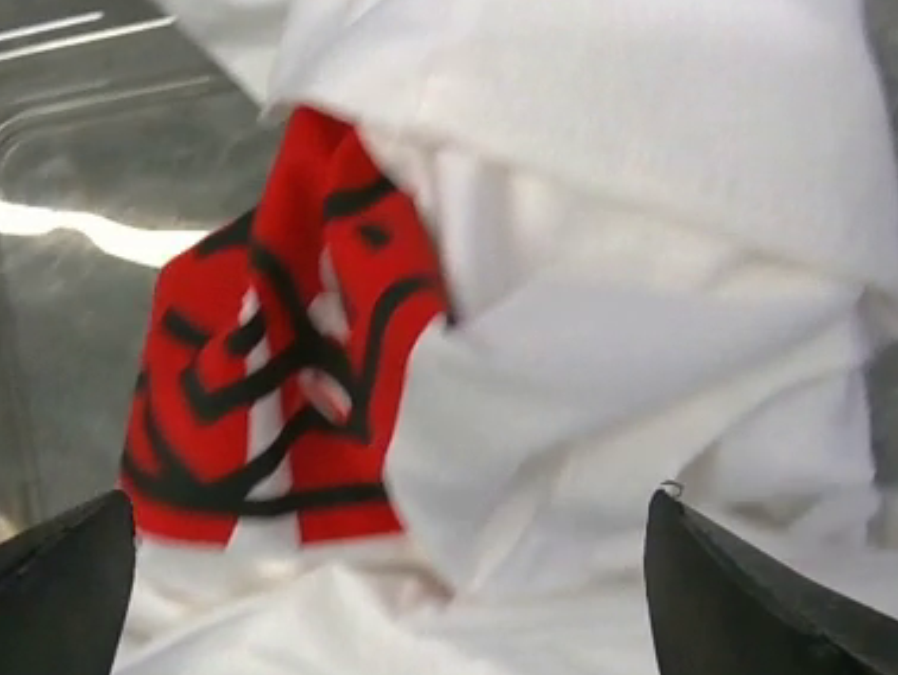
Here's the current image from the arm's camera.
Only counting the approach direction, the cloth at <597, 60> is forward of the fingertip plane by 0.095 metres.
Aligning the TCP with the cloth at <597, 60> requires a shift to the right.
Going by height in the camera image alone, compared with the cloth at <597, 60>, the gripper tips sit lower.
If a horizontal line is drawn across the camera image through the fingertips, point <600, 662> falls below it.
